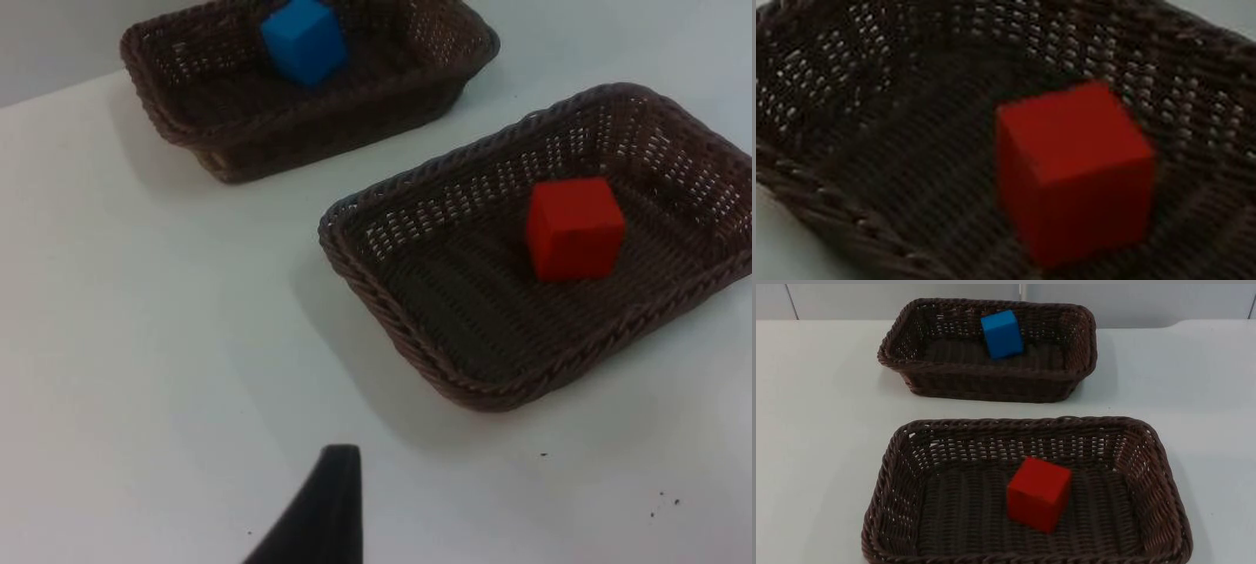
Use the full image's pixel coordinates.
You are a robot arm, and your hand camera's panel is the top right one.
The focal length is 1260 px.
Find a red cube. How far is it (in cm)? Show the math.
Pixel: (1072, 171)
Edge pixels: (1056, 92), (1096, 253)
Apparent span = sqrt((1096 - 1056)^2 + (253 - 92)^2) = 166 px
Actual span ≈ 6.8 cm
Depth = focal length * actual span / apparent span = 1260 * 6.8 / 166 = 51.6 cm
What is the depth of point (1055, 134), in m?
0.504
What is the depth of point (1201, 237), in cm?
53.1
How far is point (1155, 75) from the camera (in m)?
0.565
